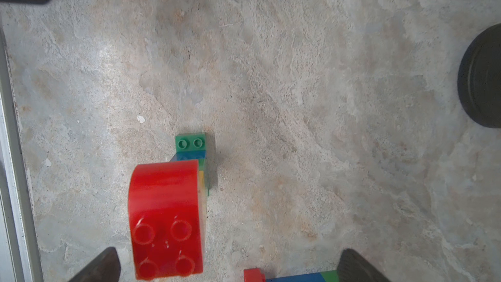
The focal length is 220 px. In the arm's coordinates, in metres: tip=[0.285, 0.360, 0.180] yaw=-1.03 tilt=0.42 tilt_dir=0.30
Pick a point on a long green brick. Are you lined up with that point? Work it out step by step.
Long green brick: at (329, 275)
Going straight down, the gripper lands at: (216, 166)
Offset right in the image ≈ 0.140 m
Offset up in the image ≈ -0.127 m
Image right, in the arm's axes = (cos(yaw), sin(yaw)) = (cos(-1.03), sin(-1.03)) = (0.515, -0.857)
Image up, in the arm's axes = (-sin(yaw), cos(yaw)) = (0.857, 0.515)
Move = offset right × image right + offset up × image up = 0.140 × (0.515, -0.857) + (-0.127) × (0.857, 0.515) = (-0.037, -0.185) m
New position = tip + move = (0.285, 0.360) + (-0.037, -0.185) = (0.248, 0.175) m
Distance to move = √((-0.037)² + (-0.185)²) = 0.189 m
Lined up (within 0.02 m)? 0.189 ≥ 0.02, so no
